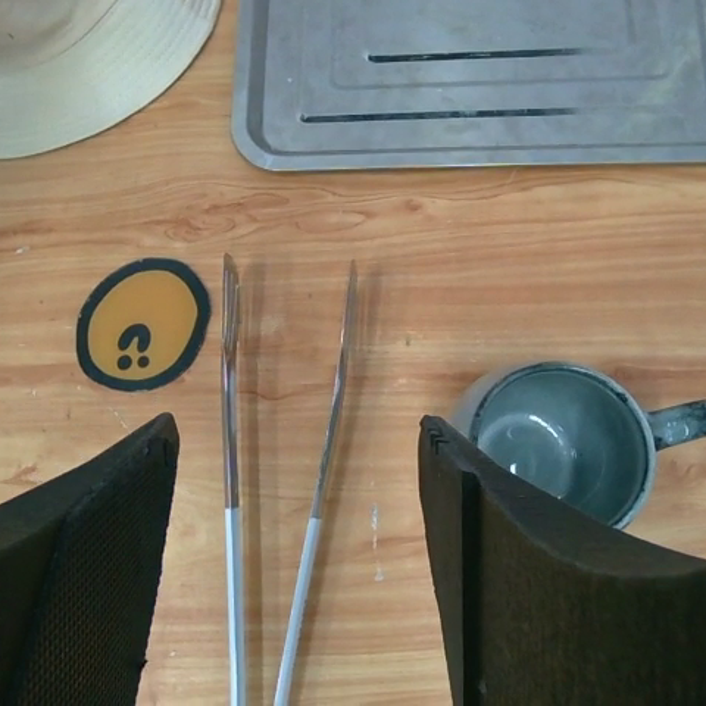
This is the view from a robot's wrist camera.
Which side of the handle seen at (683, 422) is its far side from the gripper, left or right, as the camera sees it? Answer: Right.
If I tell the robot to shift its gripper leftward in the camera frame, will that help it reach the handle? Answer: No.
